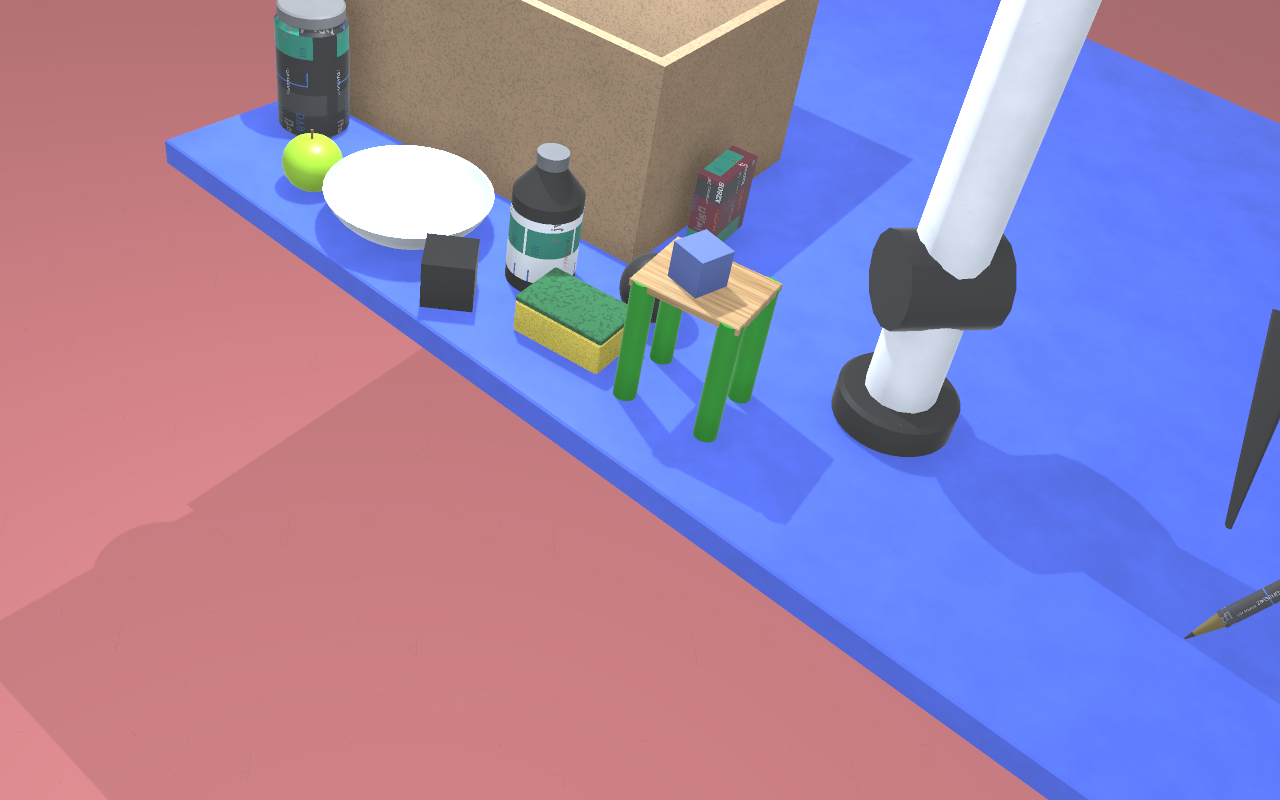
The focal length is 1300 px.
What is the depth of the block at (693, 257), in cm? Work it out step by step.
Physical size ~ 5.5 cm
Endpoints: (674, 243), (726, 283)
Size in pixels = sqrt((726 - 674)**2 + (283 - 243)**2) = 66 px
Depth = focal length * physical size / size in pixels = 1300 * 5.5 / 66 = 108.3 cm
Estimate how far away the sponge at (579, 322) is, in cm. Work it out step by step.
Physical size ~ 10.2 cm
Endpoints: (522, 292), (620, 344)
Size in pixels = sqrt((620 - 522)**2 + (344 - 292)**2) = 111 px
Depth = focal length * physical size / size in pixels = 1300 * 10.2 / 111 = 119.5 cm
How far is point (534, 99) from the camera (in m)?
1.27
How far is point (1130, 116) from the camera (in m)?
1.72
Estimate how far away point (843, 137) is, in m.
1.57
